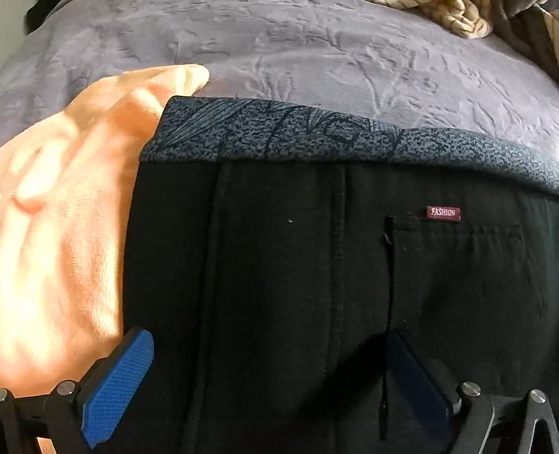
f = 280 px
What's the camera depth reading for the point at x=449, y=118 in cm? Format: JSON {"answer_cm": 14.0}
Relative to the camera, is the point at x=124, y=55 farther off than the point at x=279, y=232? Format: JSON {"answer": true}
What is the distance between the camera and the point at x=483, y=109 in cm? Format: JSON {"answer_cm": 14.5}
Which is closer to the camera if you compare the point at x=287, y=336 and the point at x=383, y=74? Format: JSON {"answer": "point at x=287, y=336"}
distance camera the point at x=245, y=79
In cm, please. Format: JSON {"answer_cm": 14.9}
